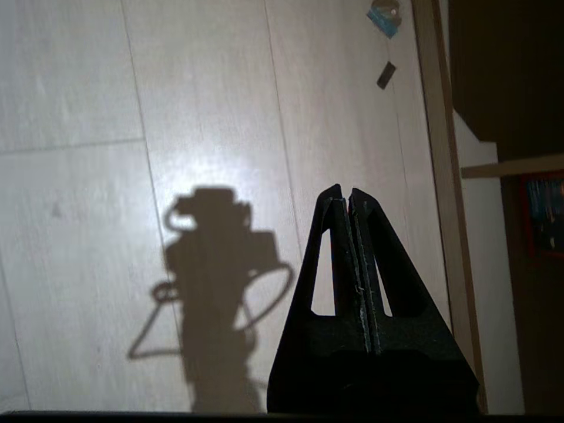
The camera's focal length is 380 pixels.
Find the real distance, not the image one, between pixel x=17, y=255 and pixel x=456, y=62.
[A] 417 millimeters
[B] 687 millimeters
[B] 687 millimeters
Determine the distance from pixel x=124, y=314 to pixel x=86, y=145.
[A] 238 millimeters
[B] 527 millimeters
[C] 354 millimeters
[A] 238 millimeters
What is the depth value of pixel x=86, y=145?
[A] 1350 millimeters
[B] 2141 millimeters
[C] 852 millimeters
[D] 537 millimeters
[D] 537 millimeters
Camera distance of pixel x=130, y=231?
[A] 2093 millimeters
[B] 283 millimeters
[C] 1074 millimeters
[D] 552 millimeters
[D] 552 millimeters
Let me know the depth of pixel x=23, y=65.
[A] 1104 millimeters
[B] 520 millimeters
[B] 520 millimeters
